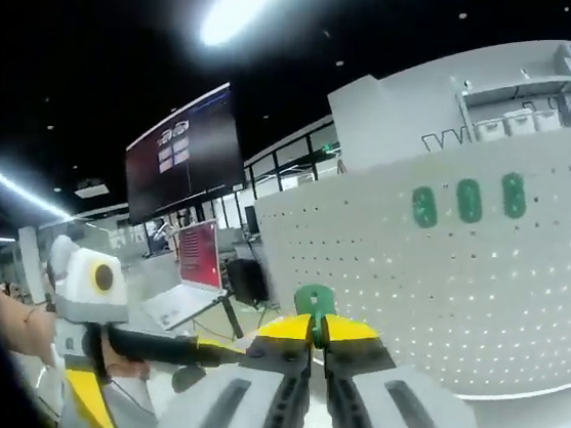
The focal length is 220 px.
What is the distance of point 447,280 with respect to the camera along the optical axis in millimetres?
186

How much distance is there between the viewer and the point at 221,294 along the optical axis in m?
0.663

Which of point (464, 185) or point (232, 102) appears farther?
point (232, 102)

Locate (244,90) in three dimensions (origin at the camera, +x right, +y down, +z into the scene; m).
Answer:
(-0.609, -1.673, 2.593)

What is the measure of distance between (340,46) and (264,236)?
8.067 ft

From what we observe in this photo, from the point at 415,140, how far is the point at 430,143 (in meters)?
0.195

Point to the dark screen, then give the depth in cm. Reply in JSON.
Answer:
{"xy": [182, 167], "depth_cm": 65.4}

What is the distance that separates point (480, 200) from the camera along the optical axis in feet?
0.488

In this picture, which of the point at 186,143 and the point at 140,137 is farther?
the point at 140,137

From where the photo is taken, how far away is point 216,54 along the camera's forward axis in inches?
69.33

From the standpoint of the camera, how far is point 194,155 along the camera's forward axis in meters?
0.636

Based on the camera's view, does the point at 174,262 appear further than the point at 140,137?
Yes

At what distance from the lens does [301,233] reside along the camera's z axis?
0.351 metres

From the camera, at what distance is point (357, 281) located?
284 millimetres

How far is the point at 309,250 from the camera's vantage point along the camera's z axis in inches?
13.59

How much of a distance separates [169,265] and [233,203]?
2.487 m

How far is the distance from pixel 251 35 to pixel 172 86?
3.784 feet

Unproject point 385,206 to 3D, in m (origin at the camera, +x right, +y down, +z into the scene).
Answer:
(0.116, -0.009, 0.234)
